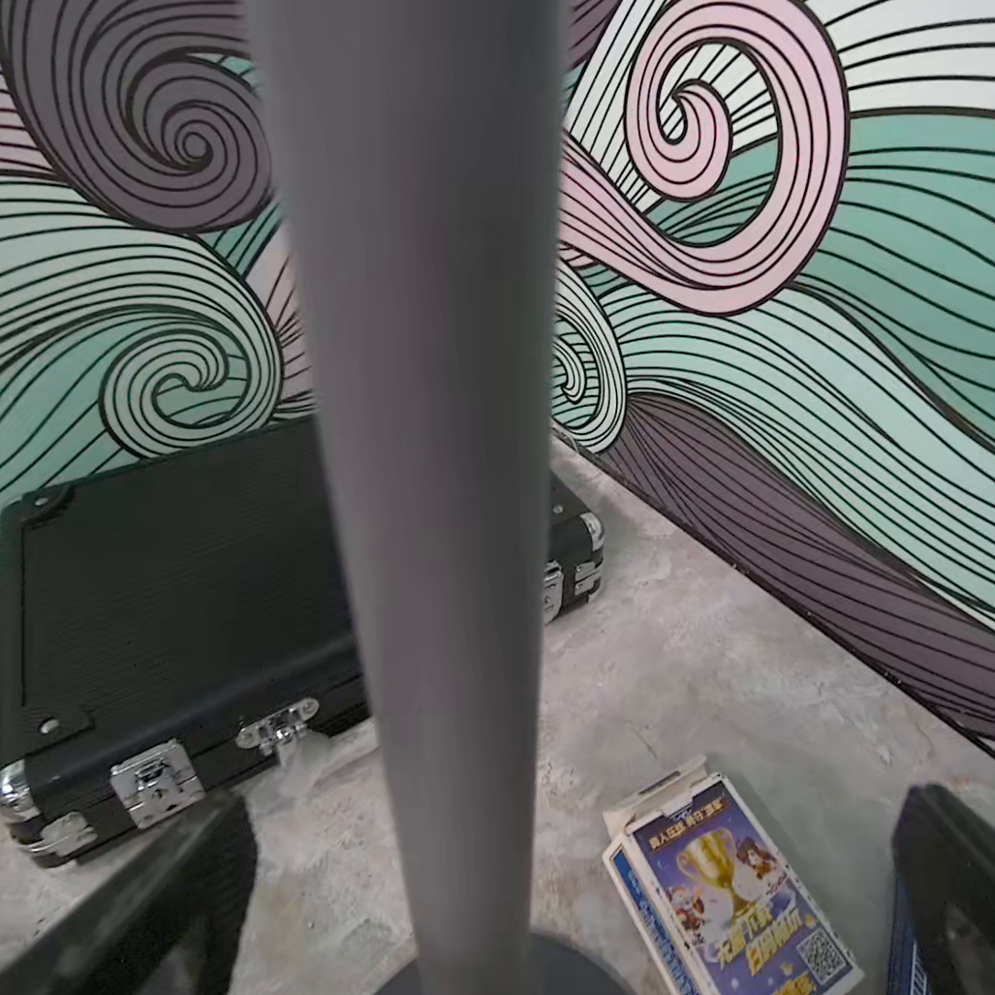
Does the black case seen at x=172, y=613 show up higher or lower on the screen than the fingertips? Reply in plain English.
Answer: In the photo, the black case seen at x=172, y=613 appears higher than the fingertips.
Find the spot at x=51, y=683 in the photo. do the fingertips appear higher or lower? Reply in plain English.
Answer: The fingertips are lower in the photo.
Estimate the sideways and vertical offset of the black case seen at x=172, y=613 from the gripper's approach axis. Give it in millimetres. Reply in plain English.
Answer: To line the gripper up with the black case seen at x=172, y=613 in its own frame, it should move 200 millimetres to the left and 129 millimetres down.
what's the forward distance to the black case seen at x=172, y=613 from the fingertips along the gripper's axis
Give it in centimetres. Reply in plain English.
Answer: In the gripper's forward direction, the gap from the tips to the black case seen at x=172, y=613 measures 19.8 centimetres.
